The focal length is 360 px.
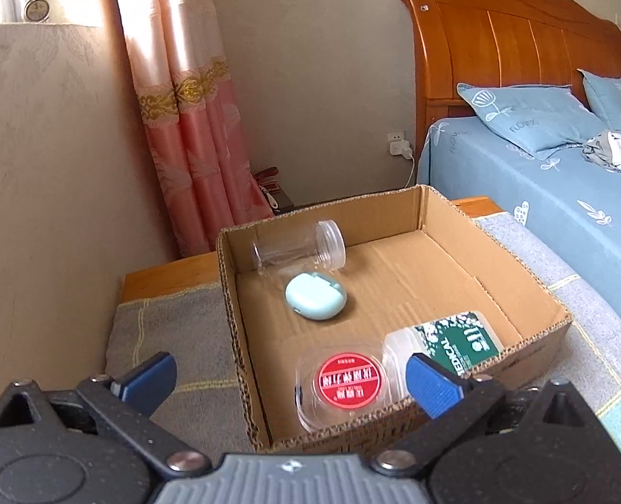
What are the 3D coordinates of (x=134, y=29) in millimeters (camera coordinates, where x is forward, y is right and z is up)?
(480, -298, 395)

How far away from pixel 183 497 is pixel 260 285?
340mm

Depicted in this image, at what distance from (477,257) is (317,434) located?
0.255 metres

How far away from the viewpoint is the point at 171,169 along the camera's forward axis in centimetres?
63.2

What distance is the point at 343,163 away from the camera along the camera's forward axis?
148.1 centimetres

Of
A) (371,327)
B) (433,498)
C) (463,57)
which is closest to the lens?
(433,498)

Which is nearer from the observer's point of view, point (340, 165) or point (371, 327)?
point (371, 327)

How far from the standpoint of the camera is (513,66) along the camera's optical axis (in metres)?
1.191

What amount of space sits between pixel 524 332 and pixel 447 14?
51.69 inches

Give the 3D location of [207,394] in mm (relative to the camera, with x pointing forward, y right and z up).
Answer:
(283, -88, -123)

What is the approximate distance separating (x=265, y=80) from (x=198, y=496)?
135.6 centimetres

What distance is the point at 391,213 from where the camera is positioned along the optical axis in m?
0.424

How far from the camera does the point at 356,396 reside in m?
0.222

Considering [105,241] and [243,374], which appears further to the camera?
[105,241]

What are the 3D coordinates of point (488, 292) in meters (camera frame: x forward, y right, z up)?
(0.335, 0.184, -0.039)

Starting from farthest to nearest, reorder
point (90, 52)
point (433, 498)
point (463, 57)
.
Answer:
point (463, 57), point (90, 52), point (433, 498)

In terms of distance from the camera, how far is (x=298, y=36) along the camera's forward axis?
45.14 inches

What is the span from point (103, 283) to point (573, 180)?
112.4cm

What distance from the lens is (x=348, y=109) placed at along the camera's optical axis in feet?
4.438

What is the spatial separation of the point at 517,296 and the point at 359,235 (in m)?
0.199

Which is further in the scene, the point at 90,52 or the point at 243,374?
the point at 90,52

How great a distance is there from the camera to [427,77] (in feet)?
3.821

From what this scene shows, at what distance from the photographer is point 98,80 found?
17.48 inches
